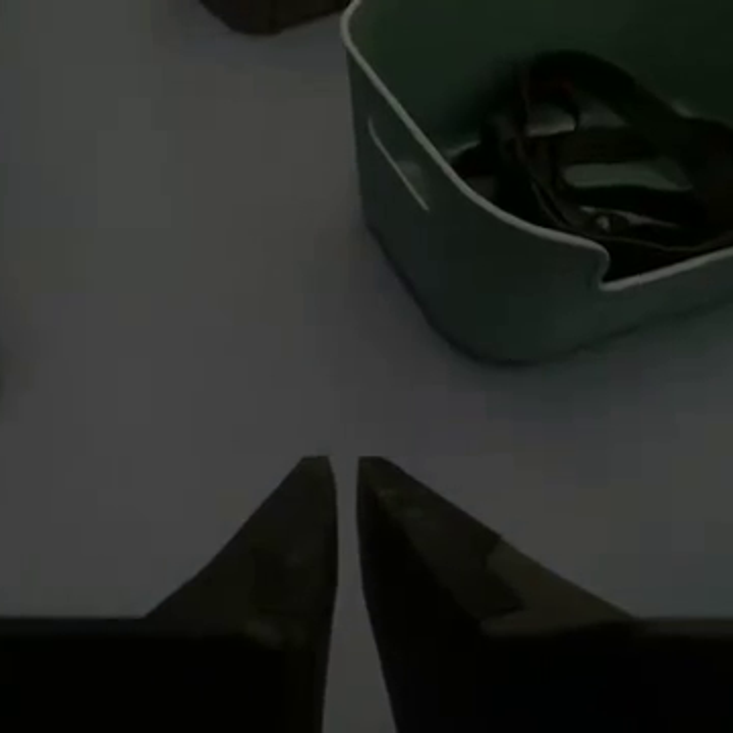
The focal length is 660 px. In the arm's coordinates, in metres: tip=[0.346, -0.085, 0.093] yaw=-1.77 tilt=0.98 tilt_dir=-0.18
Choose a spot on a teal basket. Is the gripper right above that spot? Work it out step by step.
Teal basket: at (518, 298)
Where the gripper would land: (335, 637)
Gap right in the picture ≈ 0.059 m
Gap up in the picture ≈ 0.087 m
Picture right, in the arm's axes = (cos(yaw), sin(yaw)) = (cos(-1.77), sin(-1.77)) = (-0.198, -0.980)
Picture up, in the arm's axes = (-sin(yaw), cos(yaw)) = (0.980, -0.198)
Move = gap right × picture right + gap up × picture up = 0.059 × (-0.198, -0.980) + 0.087 × (0.980, -0.198) = (0.074, -0.075) m
New position = tip + move = (0.346, -0.085) + (0.074, -0.075) = (0.420, -0.160) m
Distance to move = √(0.074² + (-0.075)²) = 0.105 m
Lined up (within 0.02 m)? 0.105 ≥ 0.02, so no
